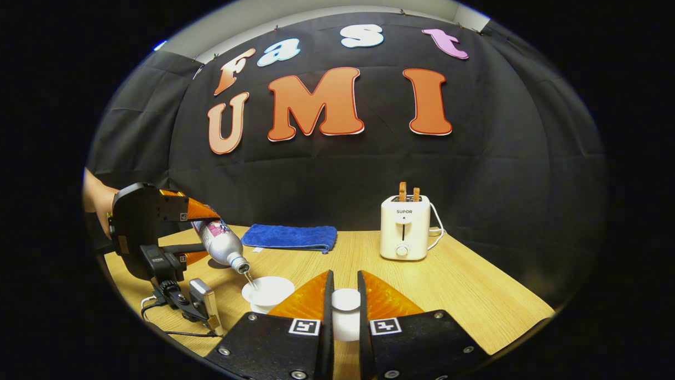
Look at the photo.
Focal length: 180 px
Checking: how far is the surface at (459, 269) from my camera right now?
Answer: ~287 mm
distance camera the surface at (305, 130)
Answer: ~596 mm
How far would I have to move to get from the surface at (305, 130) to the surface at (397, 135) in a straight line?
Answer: ~321 mm
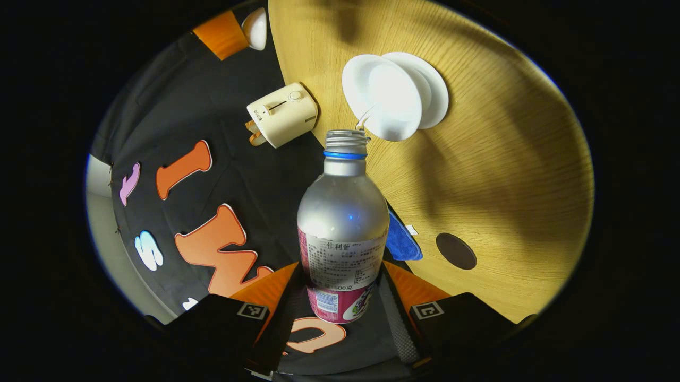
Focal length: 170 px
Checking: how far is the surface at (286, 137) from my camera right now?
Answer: ~427 mm
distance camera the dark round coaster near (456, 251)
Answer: ~244 mm
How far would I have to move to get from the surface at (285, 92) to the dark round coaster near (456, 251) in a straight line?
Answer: ~546 mm
